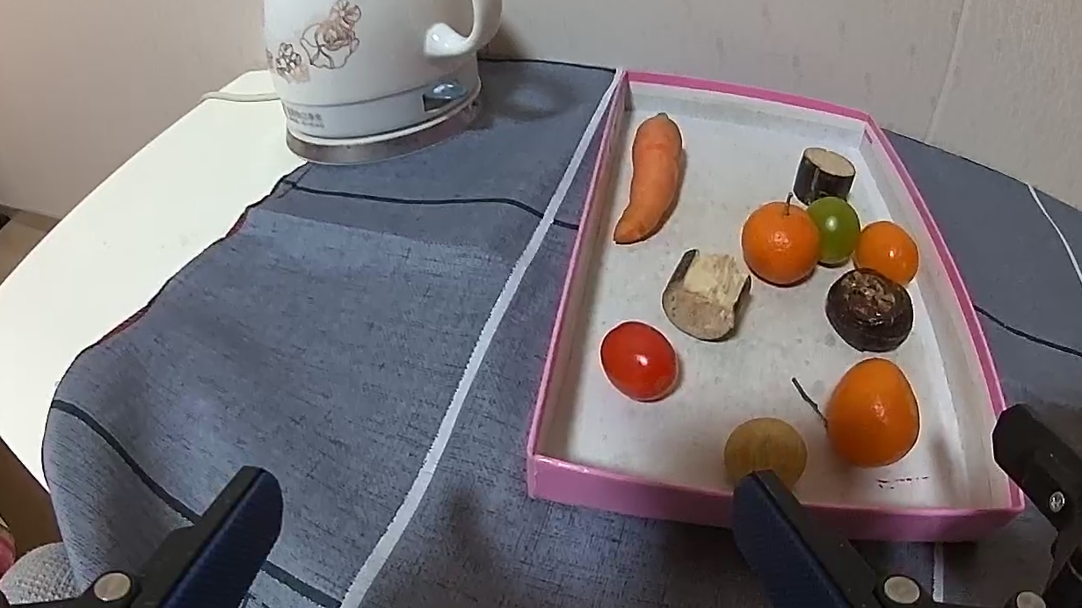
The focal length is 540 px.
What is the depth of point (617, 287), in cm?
24.3
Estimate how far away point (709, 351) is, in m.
0.21
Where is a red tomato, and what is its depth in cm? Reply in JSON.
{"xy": [640, 359], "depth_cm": 18.8}
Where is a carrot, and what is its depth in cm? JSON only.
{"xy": [659, 137], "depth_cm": 28.4}
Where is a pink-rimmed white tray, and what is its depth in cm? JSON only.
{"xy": [600, 451], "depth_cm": 18.8}
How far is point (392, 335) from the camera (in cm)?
23.4
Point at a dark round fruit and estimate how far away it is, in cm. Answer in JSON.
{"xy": [869, 307], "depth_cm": 19.7}
